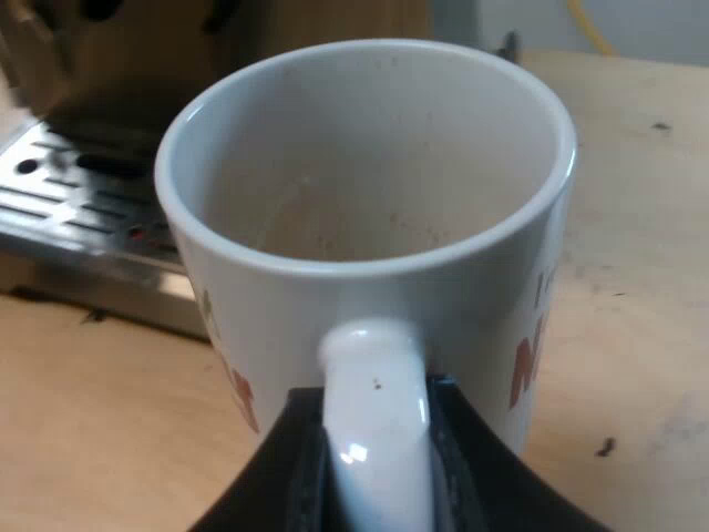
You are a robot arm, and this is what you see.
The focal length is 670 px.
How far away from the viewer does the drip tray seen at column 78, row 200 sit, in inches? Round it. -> 17 in
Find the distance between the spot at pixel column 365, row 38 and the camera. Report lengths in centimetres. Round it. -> 36 cm
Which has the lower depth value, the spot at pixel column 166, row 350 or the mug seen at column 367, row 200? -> The mug seen at column 367, row 200
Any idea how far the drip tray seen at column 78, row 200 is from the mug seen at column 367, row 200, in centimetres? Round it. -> 32 cm
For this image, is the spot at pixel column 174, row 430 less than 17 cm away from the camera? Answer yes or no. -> No
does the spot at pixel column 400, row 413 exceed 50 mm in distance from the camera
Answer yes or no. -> Yes
